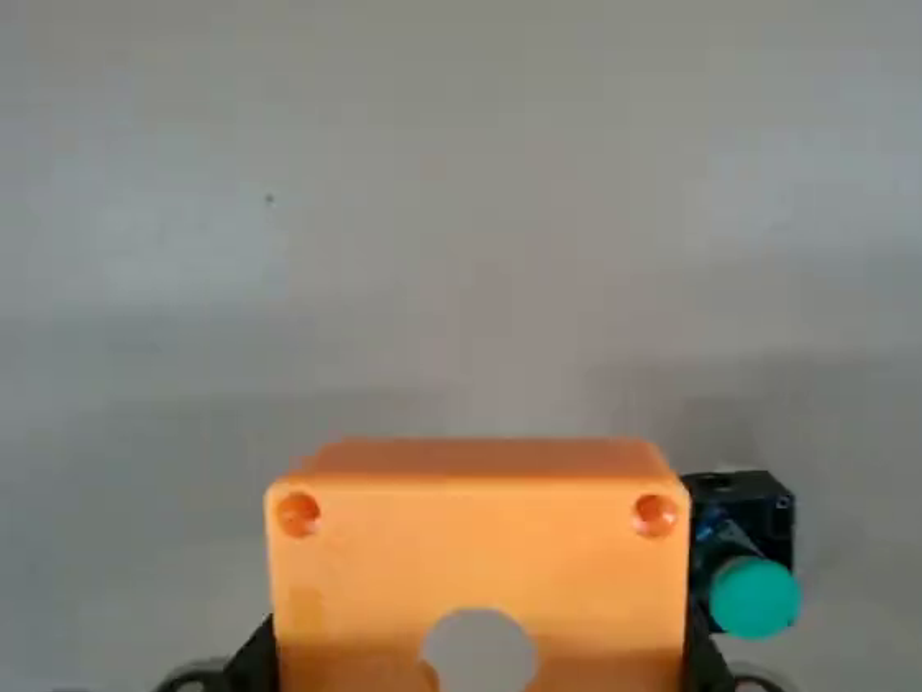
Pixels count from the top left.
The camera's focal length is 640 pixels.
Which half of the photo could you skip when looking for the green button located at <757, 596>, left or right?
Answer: left
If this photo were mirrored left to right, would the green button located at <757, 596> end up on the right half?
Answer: no
